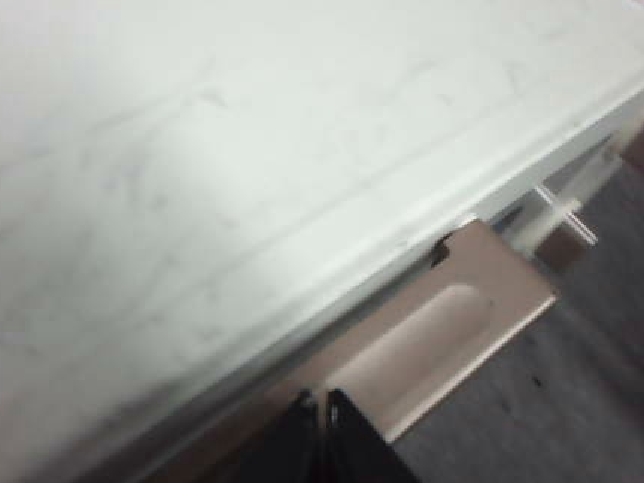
1. So how far away from us is the handle at (437, 337) in this picture in cm? A rough figure will do. Return JSON.
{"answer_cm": 14}
2. Depth ordering question: point (8, 358) in front of point (452, 117) relative to the camera? Return JSON.
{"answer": true}
3. Give the depth of point (35, 140) relative to the camera. Report lengths in cm. A rough figure will do. Return JSON.
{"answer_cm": 13}
4. Tell me how far into the scene point (613, 115) sits, measured from the camera. Report lengths in cm. A rough figure will do. Return JSON.
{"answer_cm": 18}
5. depth of point (622, 209)
Report lengths in cm. A rough figure will do. Return JSON.
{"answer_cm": 43}
6. which is nearer, point (245, 2) or point (385, 377)
Return JSON.
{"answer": "point (385, 377)"}
